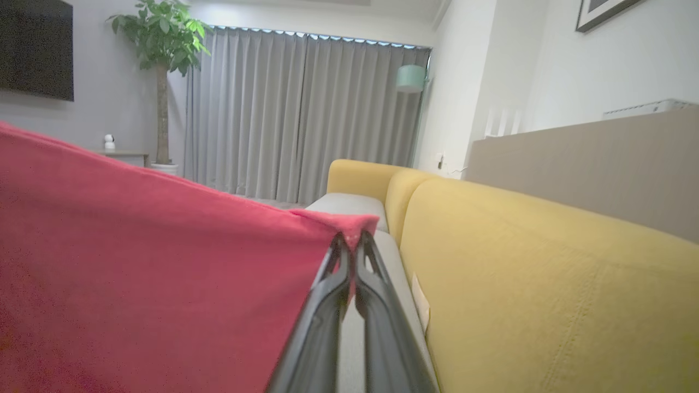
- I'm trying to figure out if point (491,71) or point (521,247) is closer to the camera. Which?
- Point (521,247) is nearer the lens.
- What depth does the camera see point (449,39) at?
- I'd say 236cm.
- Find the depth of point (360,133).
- 350cm from the camera.
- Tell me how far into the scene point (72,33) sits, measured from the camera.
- That's 190cm.
